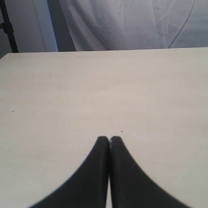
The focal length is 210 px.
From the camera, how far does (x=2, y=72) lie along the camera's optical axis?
60.7 centimetres

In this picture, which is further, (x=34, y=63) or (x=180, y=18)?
(x=180, y=18)

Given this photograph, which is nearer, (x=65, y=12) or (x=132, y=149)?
(x=132, y=149)

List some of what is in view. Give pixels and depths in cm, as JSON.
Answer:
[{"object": "dark stand pole", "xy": [6, 26], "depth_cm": 74.8}]

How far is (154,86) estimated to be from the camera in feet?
1.602

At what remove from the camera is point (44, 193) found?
0.297 m

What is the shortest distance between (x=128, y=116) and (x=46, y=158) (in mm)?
164

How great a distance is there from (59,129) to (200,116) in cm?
26.0

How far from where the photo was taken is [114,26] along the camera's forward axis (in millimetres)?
810

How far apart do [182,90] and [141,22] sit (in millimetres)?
409

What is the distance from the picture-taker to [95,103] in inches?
17.86

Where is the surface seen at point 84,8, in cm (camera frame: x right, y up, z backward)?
(-7.7, 37.0, -81.9)

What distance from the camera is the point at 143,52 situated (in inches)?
25.74

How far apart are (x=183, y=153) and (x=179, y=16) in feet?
1.899

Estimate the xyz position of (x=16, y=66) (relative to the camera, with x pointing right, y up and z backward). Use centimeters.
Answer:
(-26.0, 11.0, -63.6)

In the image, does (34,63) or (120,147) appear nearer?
(120,147)

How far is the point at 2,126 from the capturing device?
1.366ft

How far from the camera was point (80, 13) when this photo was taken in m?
0.847
